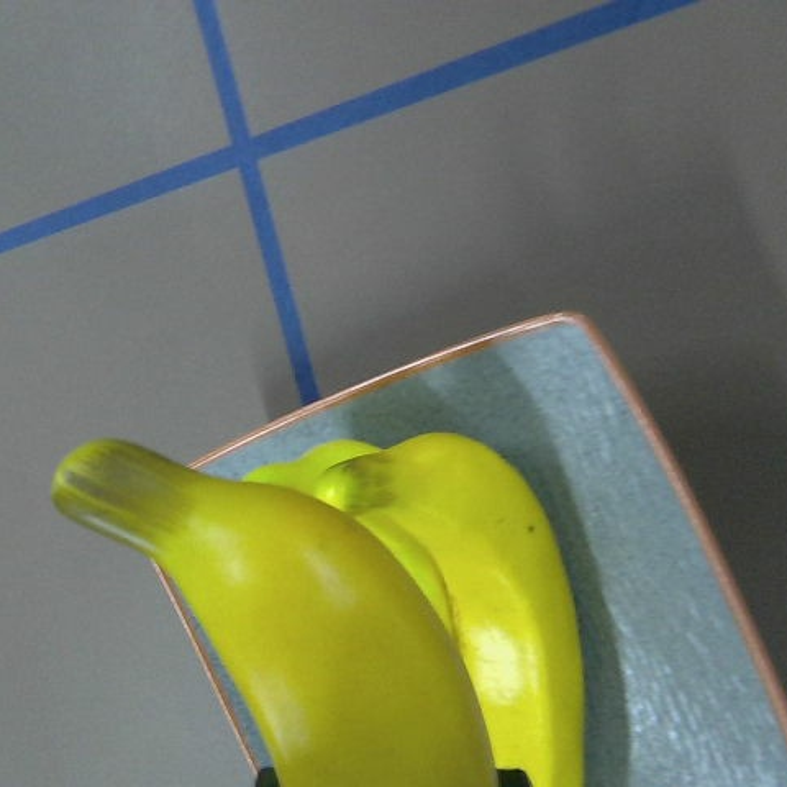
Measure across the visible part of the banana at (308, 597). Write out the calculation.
True size ≈ 3.4 cm
Endpoints: (224, 666), (377, 542)
Size in pixels = sqrt((377 - 224)^2 + (666 - 542)^2) = 197 px
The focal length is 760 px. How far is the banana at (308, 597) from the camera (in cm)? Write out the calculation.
Distance = focal length * true size / size in pixels = 760 * 3.4 / 197 = 13.1 cm
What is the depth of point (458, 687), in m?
0.134
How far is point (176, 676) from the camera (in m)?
0.425
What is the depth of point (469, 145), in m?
0.296
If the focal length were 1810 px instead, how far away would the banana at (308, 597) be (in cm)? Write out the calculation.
Distance = focal length * true size / size in pixels = 1810 * 3.4 / 197 = 31.2 cm
